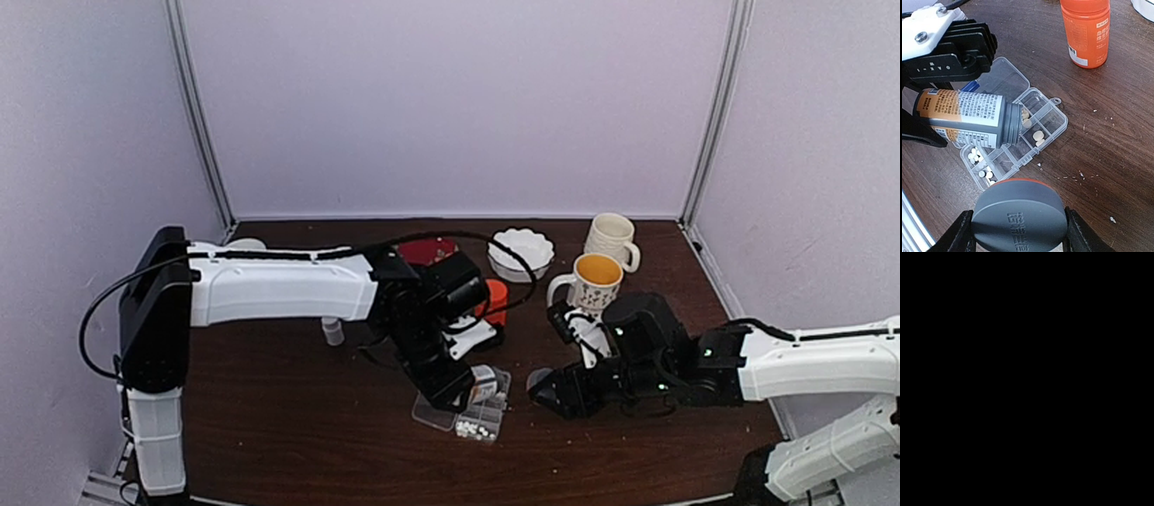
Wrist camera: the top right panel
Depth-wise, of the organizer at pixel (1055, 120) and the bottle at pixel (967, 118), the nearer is the bottle.
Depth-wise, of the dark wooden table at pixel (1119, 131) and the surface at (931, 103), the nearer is the surface at (931, 103).
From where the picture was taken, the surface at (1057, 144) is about 20.0 centimeters away.
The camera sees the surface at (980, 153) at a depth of 21.4 centimeters.
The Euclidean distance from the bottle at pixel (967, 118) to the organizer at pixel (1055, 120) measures 10.4 centimeters.
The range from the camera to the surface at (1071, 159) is 19.1 centimeters.
